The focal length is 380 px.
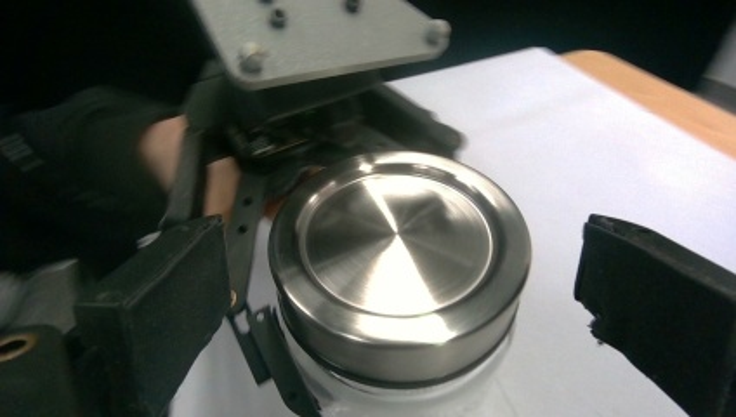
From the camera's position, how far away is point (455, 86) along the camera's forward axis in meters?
0.487

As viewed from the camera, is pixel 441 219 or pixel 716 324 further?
pixel 441 219

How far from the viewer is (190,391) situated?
0.800 feet

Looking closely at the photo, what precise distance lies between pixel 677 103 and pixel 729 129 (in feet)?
0.201

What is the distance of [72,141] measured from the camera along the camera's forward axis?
0.223m

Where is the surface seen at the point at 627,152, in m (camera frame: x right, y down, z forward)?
(0.255, -0.055, 0.368)

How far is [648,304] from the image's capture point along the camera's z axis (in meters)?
0.070

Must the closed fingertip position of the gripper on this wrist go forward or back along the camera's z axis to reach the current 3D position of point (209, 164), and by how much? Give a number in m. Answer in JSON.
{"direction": "forward", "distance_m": 0.025}

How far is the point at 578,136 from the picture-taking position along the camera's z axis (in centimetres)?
39.2

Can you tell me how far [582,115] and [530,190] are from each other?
0.145 m

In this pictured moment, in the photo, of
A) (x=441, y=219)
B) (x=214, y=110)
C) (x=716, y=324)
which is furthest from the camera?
(x=214, y=110)

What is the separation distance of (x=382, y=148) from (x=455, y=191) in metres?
0.047

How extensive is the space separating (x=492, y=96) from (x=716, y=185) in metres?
0.233

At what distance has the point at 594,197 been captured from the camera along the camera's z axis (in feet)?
1.084

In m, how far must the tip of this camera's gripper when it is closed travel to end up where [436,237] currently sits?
0.012

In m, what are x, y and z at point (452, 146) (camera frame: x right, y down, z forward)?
(0.036, -0.026, 0.161)

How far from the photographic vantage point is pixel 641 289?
7.1 centimetres

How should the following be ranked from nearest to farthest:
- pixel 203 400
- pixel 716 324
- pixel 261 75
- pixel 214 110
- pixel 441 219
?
1. pixel 716 324
2. pixel 261 75
3. pixel 441 219
4. pixel 214 110
5. pixel 203 400

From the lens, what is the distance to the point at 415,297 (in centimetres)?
9.7

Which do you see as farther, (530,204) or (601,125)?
(601,125)

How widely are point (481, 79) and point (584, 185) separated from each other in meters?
0.217

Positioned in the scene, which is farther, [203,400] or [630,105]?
[630,105]

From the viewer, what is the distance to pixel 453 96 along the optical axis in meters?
0.468

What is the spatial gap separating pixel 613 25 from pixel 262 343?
116.2 cm

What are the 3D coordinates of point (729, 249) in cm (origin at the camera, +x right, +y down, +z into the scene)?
(26.8, 3.1, 27.7)

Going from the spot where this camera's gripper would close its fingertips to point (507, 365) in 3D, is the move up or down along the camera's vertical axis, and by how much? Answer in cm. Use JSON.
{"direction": "down", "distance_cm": 9.2}

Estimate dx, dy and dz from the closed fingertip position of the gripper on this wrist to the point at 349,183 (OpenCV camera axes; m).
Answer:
(-0.014, -0.014, 0.008)
